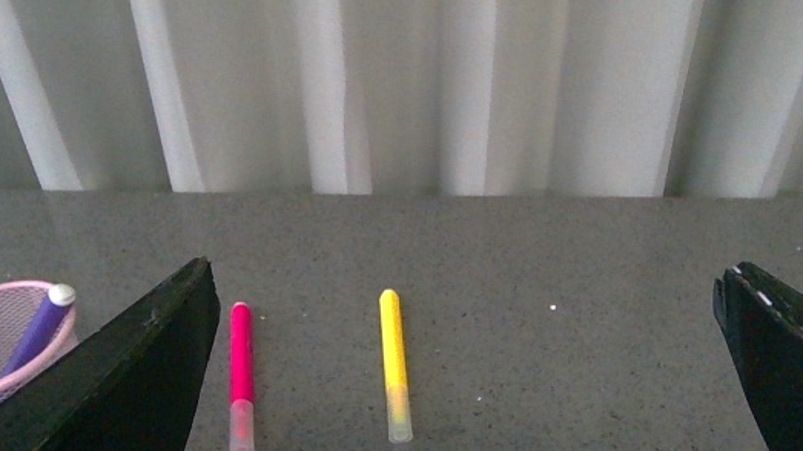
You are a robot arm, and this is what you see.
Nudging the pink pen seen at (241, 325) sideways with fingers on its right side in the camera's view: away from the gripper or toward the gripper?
away from the gripper
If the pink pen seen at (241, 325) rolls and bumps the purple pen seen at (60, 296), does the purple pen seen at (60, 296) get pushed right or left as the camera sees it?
left
